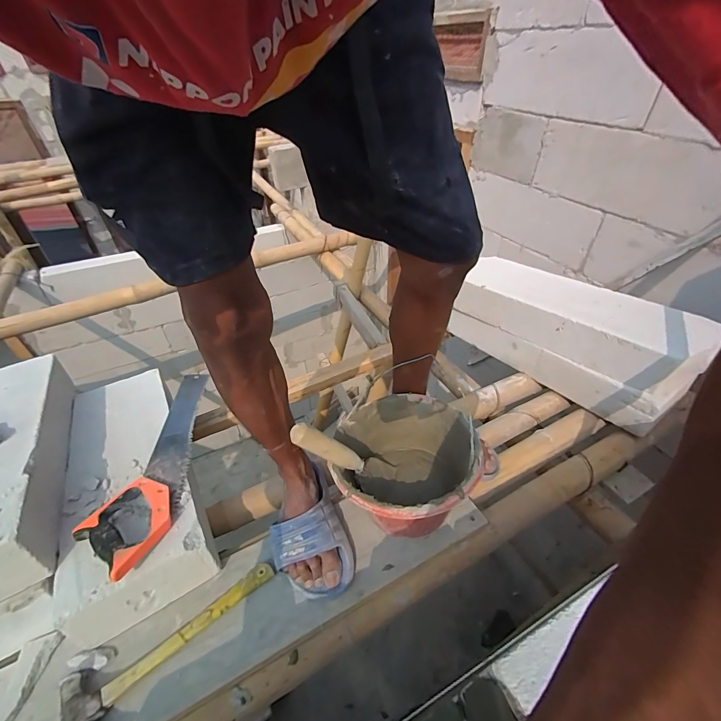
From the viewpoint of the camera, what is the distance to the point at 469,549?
2.036ft

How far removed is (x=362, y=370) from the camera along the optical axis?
3.406 feet

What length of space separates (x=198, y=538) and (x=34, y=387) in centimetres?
53.4

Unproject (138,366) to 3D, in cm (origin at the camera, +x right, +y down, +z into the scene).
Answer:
(-126.8, 3.2, 204.4)

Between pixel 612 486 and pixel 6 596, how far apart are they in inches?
41.80

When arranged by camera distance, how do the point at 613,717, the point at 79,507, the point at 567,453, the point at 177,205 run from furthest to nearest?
1. the point at 567,453
2. the point at 79,507
3. the point at 177,205
4. the point at 613,717

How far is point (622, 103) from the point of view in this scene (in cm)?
91.7

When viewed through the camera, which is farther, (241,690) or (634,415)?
(634,415)

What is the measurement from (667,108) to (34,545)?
57.61 inches

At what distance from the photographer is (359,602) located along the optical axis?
0.546 metres

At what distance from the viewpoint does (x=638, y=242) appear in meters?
0.989

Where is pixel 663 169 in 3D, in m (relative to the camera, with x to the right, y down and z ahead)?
(0.756, -0.476, 0.892)

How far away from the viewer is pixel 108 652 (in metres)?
0.506

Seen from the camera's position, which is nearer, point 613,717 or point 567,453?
point 613,717

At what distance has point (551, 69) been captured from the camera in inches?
41.44

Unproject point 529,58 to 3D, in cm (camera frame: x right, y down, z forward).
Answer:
(51.8, -92.6, 109.8)

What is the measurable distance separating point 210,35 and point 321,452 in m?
0.466

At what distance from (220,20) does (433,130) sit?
0.312 m

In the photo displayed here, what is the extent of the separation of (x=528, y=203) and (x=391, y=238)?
1032mm

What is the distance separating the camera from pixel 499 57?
1166mm

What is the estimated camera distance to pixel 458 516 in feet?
2.094

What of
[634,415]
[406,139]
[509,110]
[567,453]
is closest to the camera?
[406,139]

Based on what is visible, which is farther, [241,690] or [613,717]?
[241,690]
